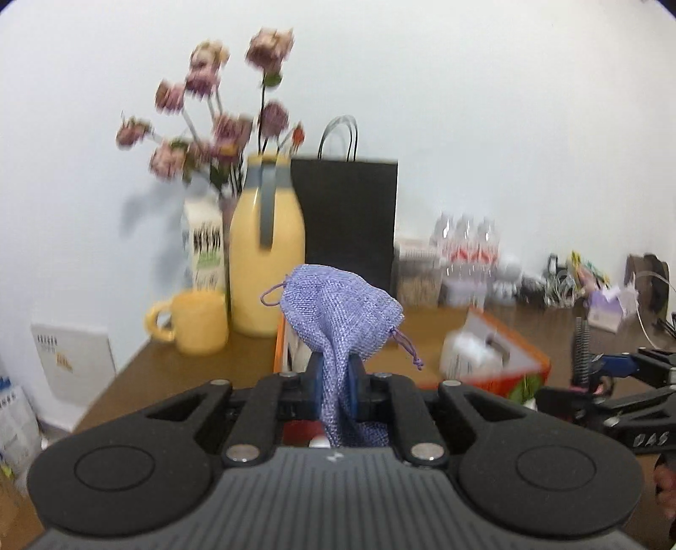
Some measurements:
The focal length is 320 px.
The range from the camera to the brown table located at <169, 372> is 40.1 centimeters.
From the camera's viewpoint, the closer of point <157, 496> and the orange-edged box located at <499, 360> is point <157, 496>.
The estimated depth of the yellow mug located at <194, 324> from the camera is 45.0 centimeters.
The camera's distance to point <397, 50> comes out to 64.6 centimeters.
Point <506, 312> appears at a camera distance of 71.0 centimeters.
The distance between the lens and point <563, 266> is 79.6 centimeters.
